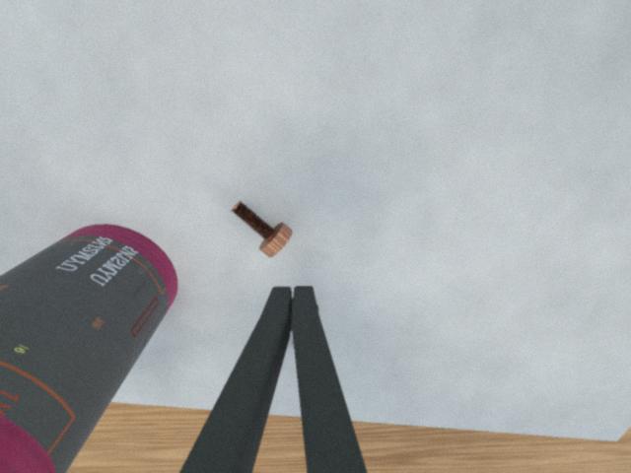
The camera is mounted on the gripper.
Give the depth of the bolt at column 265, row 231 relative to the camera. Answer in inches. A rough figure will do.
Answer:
6 inches
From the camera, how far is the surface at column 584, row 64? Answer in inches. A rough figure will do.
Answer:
6 inches
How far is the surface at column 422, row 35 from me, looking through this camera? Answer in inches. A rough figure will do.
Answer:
5 inches
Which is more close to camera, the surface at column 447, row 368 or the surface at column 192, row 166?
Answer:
the surface at column 192, row 166
